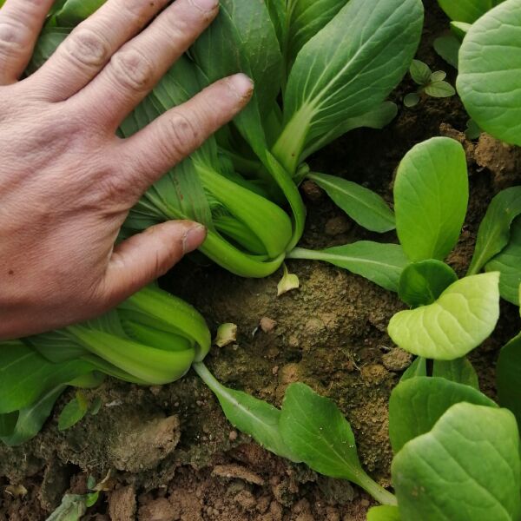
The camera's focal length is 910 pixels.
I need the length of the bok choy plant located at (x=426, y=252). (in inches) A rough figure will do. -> 4 in.
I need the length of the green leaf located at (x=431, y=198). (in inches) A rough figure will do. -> 2 in.
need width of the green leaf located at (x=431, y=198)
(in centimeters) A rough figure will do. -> 3 cm.
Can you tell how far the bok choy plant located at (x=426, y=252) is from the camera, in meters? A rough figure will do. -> 0.43 m.
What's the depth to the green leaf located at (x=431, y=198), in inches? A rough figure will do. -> 16 in.
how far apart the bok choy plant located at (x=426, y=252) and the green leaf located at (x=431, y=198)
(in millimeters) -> 31 mm.
